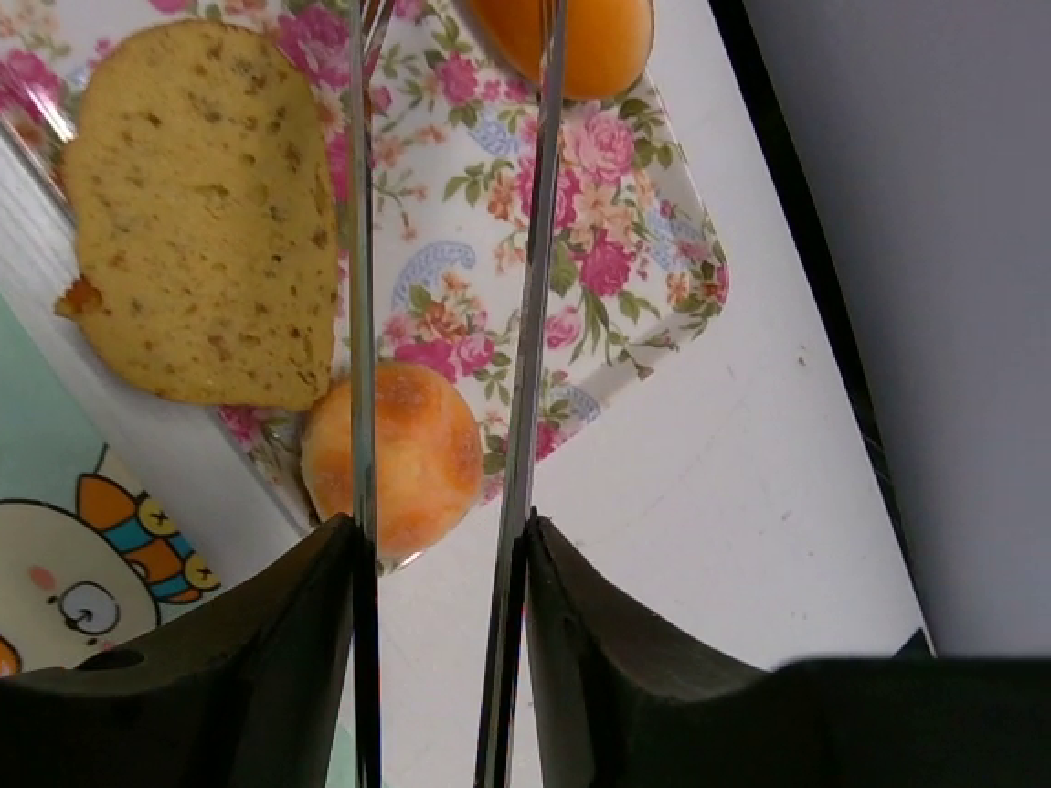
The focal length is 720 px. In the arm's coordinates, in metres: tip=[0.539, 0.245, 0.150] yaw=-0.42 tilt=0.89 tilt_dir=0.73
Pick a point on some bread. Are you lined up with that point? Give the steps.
Bread: pixel (196, 163)
Where the gripper would land if lowered straight down: (320, 472)
Offset right in the picture ≈ -0.037 m
Offset up in the picture ≈ 0.092 m
Picture right, in the arm's axes = (cos(yaw), sin(yaw)) = (cos(-0.42), sin(-0.42)) = (0.913, -0.408)
Picture up, in the arm's axes = (-sin(yaw), cos(yaw)) = (0.408, 0.913)
Move = offset right × picture right + offset up × picture up = -0.037 × (0.913, -0.408) + 0.092 × (0.408, 0.913) = (0.004, 0.099) m
Target = tip + move = (0.539, 0.245) + (0.004, 0.099) = (0.543, 0.344) m
Length of the move = √(0.004² + 0.099²) = 0.099 m
Lined up (within 0.02 m)? 0.099 ≥ 0.02, so no
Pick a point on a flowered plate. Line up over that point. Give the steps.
Flowered plate: pixel (638, 278)
Where the gripper would land if lowered straight down: (320, 472)
Offset right in the picture ≈ 0.147 m
Offset up in the picture ≈ 0.075 m
Picture right, in the arm's axes = (cos(yaw), sin(yaw)) = (cos(-0.42), sin(-0.42)) = (0.913, -0.408)
Picture up, in the arm's axes = (-sin(yaw), cos(yaw)) = (0.408, 0.913)
Move = offset right × picture right + offset up × picture up = 0.147 × (0.913, -0.408) + 0.075 × (0.408, 0.913) = (0.165, 0.008) m
Target = tip + move = (0.539, 0.245) + (0.165, 0.008) = (0.704, 0.253) m
Length of the move = √(0.165² + 0.008²) = 0.165 m
Lined up before moving (within 0.02 m)? 0.165 ≥ 0.02, so no
